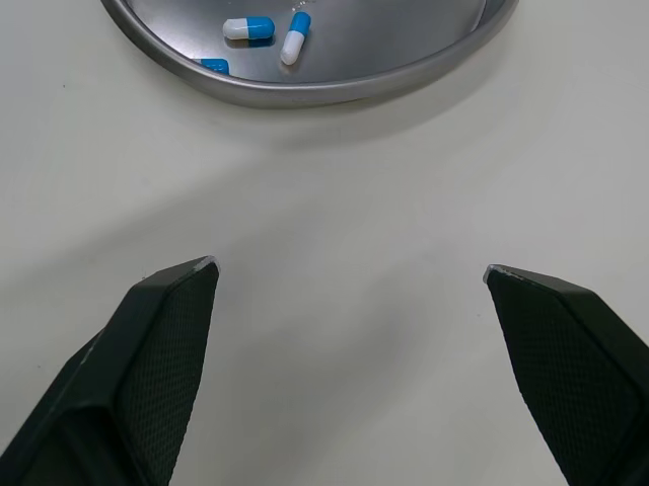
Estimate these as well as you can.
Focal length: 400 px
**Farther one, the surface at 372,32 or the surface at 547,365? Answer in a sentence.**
The surface at 372,32, it's more distant.

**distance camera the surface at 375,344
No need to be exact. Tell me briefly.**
Looks like 14 centimetres.

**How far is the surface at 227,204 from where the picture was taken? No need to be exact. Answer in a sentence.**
I'd say 15 centimetres.

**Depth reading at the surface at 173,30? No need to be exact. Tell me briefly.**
Maybe 16 centimetres.

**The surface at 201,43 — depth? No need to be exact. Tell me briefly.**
16 centimetres from the camera.

